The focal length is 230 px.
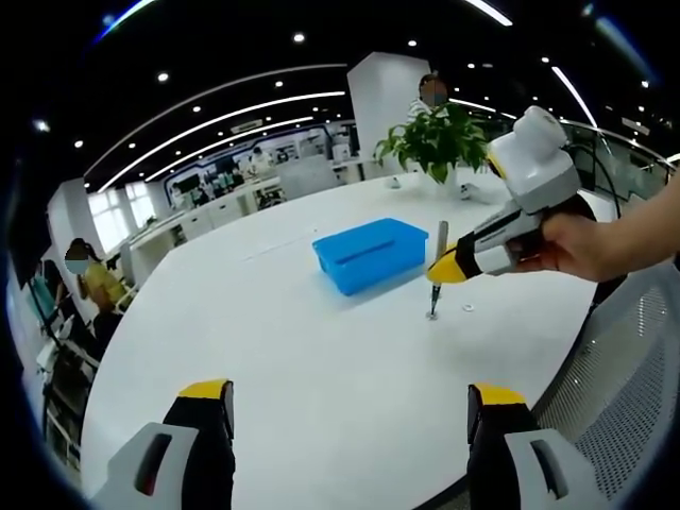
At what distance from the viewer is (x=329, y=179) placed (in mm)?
1691

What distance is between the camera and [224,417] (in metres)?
0.064

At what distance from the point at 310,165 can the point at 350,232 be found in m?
1.485

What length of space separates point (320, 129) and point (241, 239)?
469.4 centimetres

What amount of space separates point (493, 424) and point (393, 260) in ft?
0.960

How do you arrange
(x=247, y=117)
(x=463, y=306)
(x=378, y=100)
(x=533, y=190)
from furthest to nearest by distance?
(x=247, y=117)
(x=378, y=100)
(x=463, y=306)
(x=533, y=190)

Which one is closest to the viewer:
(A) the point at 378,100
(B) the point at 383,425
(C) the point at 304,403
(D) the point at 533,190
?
(D) the point at 533,190

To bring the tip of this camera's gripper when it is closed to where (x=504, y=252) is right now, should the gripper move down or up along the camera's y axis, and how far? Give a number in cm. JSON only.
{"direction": "up", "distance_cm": 7.7}

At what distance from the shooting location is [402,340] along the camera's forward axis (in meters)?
0.245

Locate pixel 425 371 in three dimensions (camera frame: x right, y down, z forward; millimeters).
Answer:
(75, 98, 205)

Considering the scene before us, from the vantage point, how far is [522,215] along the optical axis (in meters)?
0.138

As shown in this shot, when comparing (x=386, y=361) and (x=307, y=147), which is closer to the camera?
(x=386, y=361)

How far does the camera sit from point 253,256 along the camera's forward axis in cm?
53.3

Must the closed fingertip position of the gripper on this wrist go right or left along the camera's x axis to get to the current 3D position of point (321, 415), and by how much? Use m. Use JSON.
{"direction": "left", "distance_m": 0.033}

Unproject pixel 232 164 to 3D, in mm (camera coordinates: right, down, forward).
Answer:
(-2708, -2503, 4089)

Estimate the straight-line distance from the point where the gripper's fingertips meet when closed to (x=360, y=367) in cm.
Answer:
11.7

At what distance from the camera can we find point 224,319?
1.088ft

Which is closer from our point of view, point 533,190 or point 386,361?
point 533,190

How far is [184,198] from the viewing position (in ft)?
12.634

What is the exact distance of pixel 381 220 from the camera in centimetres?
42.9

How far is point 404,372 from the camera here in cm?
20.9

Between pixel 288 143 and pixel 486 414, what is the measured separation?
208.53 inches

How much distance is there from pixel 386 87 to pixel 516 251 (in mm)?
3325

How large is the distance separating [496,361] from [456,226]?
1.207ft

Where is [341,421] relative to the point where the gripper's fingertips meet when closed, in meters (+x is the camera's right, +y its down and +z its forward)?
(-0.013, 0.076, 0.059)

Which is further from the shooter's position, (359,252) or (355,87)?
(355,87)

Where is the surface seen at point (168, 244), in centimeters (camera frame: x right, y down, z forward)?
(-290.8, -47.5, 264.7)
